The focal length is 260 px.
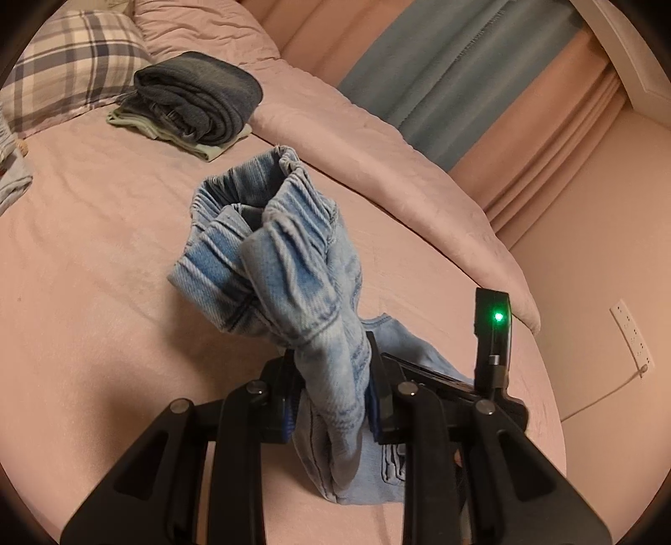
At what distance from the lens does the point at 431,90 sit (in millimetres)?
963

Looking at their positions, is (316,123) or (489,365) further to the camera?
(316,123)

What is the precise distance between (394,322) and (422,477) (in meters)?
0.257

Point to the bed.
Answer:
[105, 251]

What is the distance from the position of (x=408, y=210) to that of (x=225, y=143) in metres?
0.416

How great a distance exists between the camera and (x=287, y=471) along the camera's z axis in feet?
0.463

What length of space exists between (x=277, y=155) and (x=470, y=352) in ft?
1.467

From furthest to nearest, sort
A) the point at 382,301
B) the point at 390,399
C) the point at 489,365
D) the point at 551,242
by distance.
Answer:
the point at 551,242 > the point at 382,301 > the point at 489,365 > the point at 390,399

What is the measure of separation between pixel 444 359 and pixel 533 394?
0.429m

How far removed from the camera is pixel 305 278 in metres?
0.080

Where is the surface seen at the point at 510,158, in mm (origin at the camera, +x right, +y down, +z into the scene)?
(1008, -663, 1125)

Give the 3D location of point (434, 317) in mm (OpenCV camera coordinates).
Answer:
(166, 74, 408)

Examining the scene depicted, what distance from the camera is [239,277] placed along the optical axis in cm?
8.5

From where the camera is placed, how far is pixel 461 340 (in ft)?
1.354

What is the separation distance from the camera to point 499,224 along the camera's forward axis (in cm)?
138.1

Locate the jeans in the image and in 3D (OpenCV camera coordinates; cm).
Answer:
[289, 268], at (-1.4, -0.1, 7.6)

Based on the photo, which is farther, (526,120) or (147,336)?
(526,120)

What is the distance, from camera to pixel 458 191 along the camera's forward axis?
1.097 m

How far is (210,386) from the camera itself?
0.508 ft
